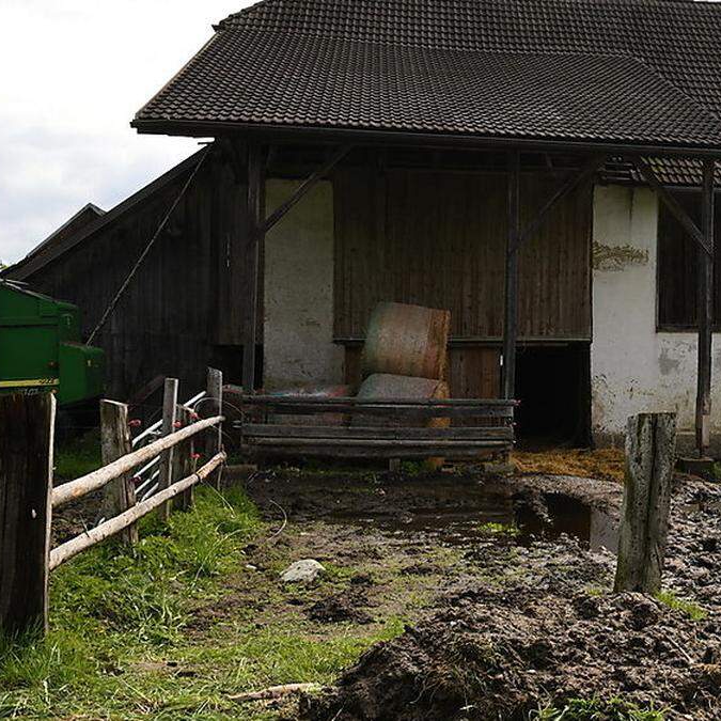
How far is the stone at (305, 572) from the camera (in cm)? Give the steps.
Opposite edges: (279, 576), (325, 569)
True size ≈ 29.5 cm
Size in pixels = √((325 − 279)² + (576 − 569)²) = 47 px
Focal length ≈ 1180 px
Depth = focal length × true size / size in pixels = 1180 × 29.5 / 47 = 740.6 cm
